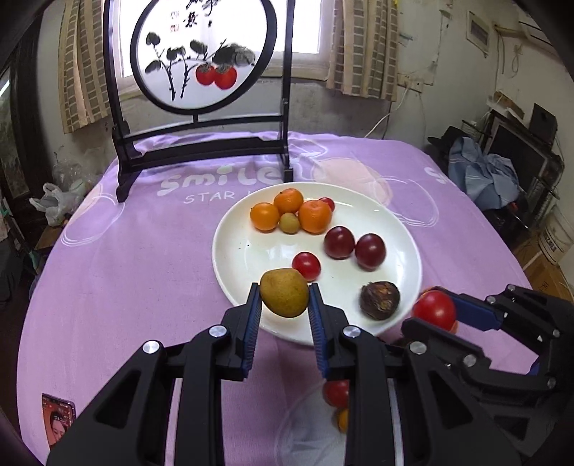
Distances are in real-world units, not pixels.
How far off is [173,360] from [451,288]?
0.332 meters

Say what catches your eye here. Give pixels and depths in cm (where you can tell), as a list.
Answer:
- brown wrinkled fruit (379, 299): 19.6 cm
- black-framed round painted screen (201, 57): 26.4 cm
- white plate (251, 255): 27.2 cm
- phone (57, 419)
- yellow-brown pear (284, 292): 10.6 cm

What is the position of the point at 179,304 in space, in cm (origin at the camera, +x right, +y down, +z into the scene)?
(-11.8, 7.7, 22.0)

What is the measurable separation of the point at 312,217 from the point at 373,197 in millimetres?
156

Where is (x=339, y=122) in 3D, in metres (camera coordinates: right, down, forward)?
(0.285, -0.581, 0.996)

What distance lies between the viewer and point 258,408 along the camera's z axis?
6.01 inches

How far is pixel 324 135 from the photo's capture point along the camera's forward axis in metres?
0.558

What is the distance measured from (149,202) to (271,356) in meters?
0.326

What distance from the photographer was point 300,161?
0.455m

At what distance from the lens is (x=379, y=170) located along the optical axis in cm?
43.2

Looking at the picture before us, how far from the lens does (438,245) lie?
294mm

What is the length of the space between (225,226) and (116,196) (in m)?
0.297

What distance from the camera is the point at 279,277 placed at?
110 millimetres

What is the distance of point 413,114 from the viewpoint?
3.117 feet

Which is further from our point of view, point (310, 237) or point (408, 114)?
point (408, 114)

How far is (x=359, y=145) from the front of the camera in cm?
51.2

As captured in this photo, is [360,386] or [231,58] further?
[231,58]
